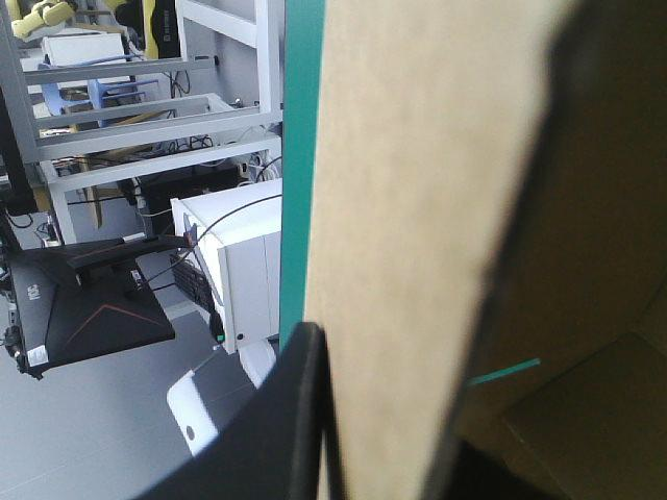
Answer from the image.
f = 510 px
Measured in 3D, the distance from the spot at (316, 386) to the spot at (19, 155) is 5.9 feet.
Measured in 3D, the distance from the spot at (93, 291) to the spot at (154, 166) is 1.7 feet.
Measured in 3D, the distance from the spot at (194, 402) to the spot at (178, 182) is 2.9 feet.
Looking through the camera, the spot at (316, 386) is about 0.3 feet away.
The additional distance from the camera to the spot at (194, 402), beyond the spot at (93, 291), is 1.7 feet.
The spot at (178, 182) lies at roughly 6.7 feet from the camera.
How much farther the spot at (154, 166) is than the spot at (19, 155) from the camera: 0.9 feet.
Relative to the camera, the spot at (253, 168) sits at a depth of 6.8 feet.
